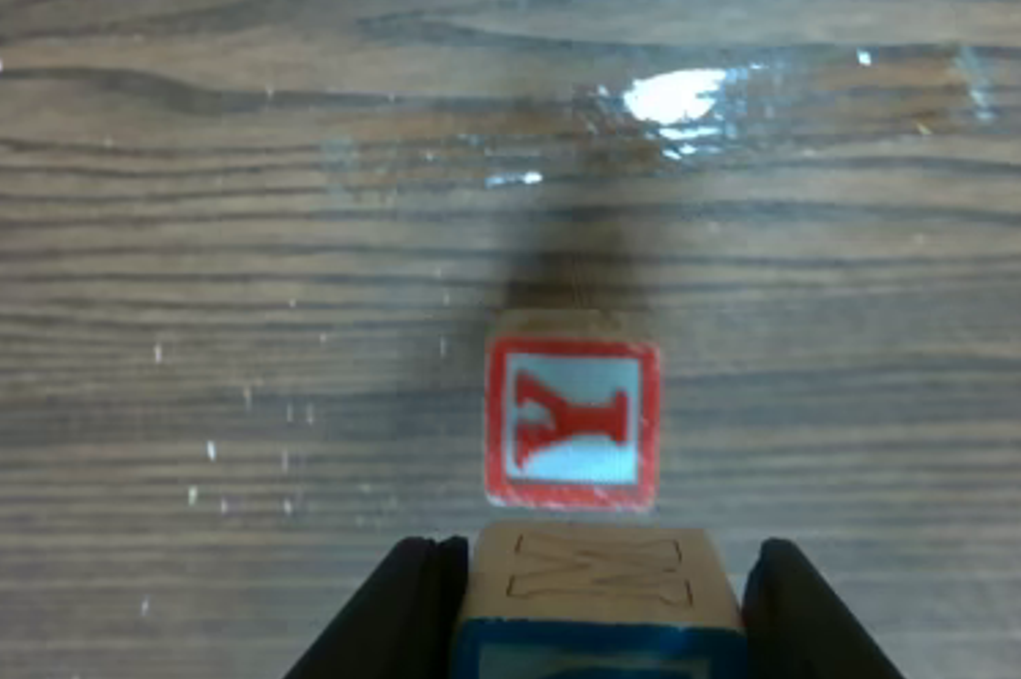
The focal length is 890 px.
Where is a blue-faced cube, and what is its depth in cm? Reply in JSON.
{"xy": [600, 661], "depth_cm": 7.5}
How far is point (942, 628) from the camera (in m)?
0.185
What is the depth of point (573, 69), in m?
0.174
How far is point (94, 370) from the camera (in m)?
0.183
